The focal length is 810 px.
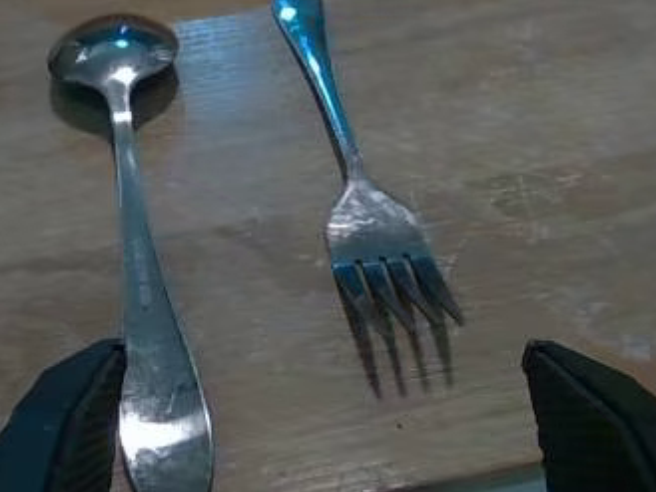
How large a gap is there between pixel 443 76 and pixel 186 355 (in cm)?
12.8

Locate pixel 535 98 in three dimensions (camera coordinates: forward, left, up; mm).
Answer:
(249, -61, 44)

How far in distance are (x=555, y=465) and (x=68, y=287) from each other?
0.13 m

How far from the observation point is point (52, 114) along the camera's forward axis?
0.24 m

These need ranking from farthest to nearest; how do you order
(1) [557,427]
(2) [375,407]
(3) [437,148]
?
(3) [437,148] → (2) [375,407] → (1) [557,427]

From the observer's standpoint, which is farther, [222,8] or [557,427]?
[222,8]

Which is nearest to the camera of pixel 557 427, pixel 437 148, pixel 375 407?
pixel 557 427

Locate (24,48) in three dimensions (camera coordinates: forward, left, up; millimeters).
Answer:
(267, 103, 67)

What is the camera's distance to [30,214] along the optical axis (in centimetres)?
21.2

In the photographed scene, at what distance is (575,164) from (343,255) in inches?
2.90

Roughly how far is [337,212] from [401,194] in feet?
0.07

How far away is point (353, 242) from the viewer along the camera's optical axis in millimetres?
201

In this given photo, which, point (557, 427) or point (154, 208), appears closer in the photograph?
point (557, 427)

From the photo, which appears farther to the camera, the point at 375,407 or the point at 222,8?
the point at 222,8

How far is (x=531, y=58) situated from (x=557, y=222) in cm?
7.4

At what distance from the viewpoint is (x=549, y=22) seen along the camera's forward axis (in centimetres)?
27.8

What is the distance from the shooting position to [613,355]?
18.3 cm

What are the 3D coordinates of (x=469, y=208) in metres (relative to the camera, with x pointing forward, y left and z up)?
(0.215, -0.036, 0.010)

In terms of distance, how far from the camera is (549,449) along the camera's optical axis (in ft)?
0.35

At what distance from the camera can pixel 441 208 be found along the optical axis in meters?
0.21

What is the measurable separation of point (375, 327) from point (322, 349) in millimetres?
14

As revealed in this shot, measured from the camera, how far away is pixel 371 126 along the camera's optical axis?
239 mm

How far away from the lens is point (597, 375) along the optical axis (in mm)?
99
